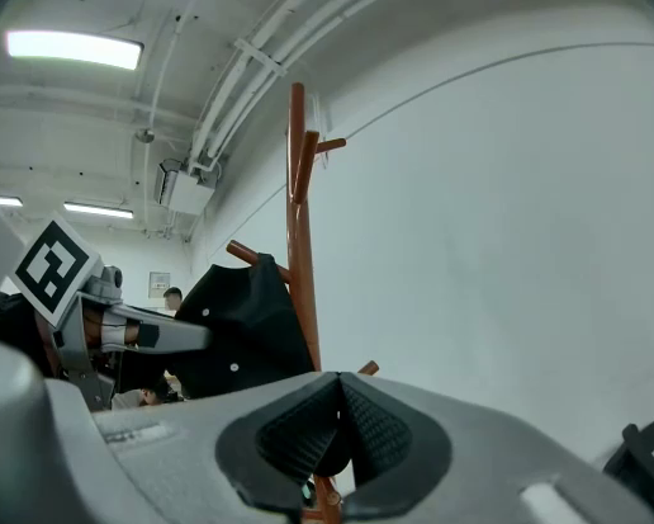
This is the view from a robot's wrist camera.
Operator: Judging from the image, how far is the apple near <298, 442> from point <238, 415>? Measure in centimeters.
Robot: I don't see the apple anywhere in the frame.
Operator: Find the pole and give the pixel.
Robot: <298, 229>
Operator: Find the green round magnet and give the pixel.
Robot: I can't spot any green round magnet.
